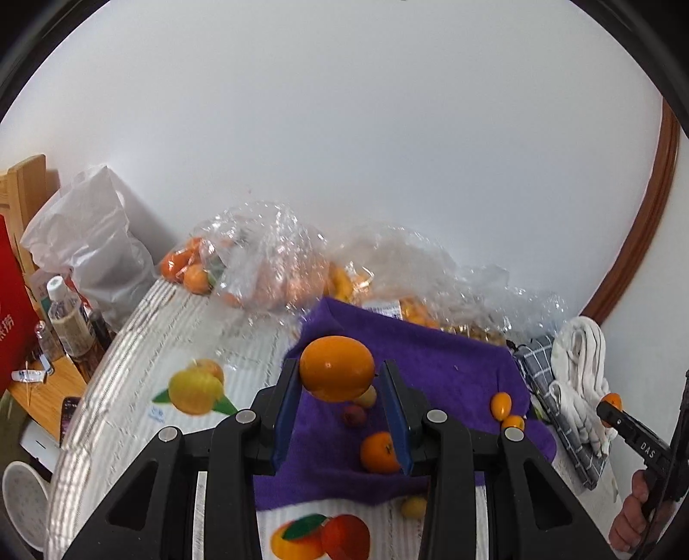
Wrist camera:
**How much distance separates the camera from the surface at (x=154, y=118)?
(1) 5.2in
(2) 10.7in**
2

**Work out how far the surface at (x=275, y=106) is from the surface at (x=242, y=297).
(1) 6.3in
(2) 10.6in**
2

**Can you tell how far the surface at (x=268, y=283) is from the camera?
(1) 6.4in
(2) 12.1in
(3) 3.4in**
2

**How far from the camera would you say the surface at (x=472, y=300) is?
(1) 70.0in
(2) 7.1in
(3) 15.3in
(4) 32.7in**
3

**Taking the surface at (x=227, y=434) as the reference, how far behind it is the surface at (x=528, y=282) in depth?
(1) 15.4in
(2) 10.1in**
1

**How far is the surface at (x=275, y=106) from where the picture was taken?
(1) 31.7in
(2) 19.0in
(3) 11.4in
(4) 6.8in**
3

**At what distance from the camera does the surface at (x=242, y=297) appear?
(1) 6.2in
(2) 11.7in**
2

